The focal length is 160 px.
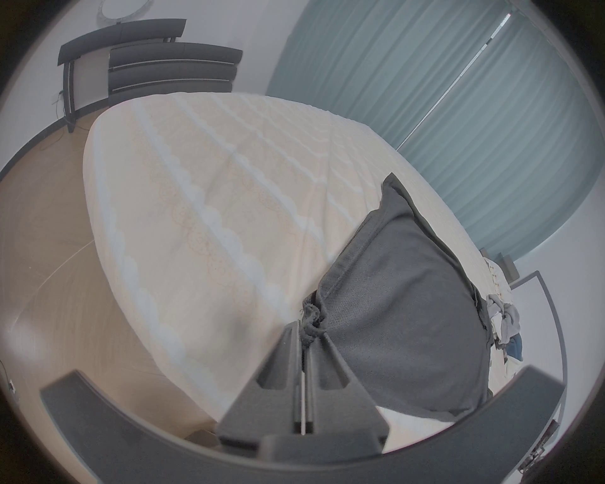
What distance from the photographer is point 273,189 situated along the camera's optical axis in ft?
0.57

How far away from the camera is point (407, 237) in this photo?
26.3 cm

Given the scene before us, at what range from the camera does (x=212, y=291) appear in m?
0.10

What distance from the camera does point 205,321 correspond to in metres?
0.09

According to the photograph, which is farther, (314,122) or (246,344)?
(314,122)

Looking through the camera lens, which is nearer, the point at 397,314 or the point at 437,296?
the point at 397,314

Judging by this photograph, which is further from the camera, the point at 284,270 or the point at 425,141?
the point at 425,141

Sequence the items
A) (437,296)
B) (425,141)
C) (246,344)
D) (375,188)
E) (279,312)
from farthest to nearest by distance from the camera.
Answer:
(425,141), (375,188), (437,296), (279,312), (246,344)

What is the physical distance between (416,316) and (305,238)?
16.7 cm

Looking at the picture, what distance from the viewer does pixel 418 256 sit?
248 mm

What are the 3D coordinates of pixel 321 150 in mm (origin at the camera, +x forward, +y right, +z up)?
(294, 39, 178)

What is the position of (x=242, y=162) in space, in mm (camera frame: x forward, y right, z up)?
(177, -71, 95)

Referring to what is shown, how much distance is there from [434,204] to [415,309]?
2.245 feet

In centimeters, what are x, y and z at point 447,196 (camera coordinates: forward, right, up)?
(111.9, 129.6, 39.7)

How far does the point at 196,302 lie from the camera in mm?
91

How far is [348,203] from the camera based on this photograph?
22.7cm

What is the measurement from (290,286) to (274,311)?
23 mm

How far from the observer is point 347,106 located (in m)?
1.22

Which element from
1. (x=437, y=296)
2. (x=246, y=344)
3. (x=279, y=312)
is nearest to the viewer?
(x=246, y=344)

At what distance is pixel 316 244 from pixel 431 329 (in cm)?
19.3

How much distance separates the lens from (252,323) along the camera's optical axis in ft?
0.33

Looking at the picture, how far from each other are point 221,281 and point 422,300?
242 millimetres

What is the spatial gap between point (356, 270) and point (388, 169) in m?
0.47
